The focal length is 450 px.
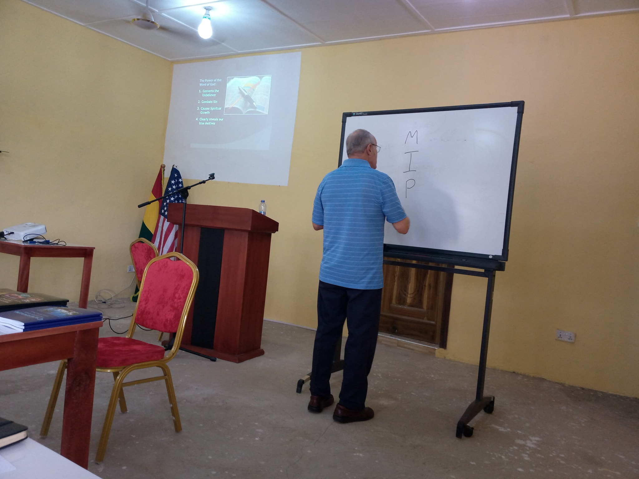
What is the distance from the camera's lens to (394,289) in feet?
14.0

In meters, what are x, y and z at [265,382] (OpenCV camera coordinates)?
(-0.35, 0.93, 2.93)

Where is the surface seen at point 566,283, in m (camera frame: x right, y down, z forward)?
(1.90, 0.34, 3.49)

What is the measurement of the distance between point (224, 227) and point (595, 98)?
117 inches

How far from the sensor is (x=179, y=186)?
208 inches

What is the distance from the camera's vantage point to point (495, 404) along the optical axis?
2922 mm

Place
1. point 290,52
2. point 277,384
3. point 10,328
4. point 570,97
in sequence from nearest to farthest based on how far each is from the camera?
point 10,328, point 277,384, point 570,97, point 290,52

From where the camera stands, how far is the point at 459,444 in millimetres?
2293

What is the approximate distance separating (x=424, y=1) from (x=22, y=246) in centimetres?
366

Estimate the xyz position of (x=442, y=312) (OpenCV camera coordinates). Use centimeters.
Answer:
(109, 64, 399)

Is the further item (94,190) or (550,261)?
(94,190)

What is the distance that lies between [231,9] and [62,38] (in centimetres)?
188

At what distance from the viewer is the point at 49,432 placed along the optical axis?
2.04 m

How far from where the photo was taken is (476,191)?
264 cm

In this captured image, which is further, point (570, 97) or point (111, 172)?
point (111, 172)

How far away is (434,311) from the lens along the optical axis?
4082mm

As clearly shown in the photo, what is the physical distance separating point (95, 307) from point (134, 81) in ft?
8.48

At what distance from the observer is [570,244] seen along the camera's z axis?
3.48 metres

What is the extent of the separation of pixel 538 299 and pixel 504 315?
0.29m

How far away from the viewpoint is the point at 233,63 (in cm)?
516

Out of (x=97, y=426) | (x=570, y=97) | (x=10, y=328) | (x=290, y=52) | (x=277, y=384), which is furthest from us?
(x=290, y=52)

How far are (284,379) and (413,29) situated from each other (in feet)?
10.3
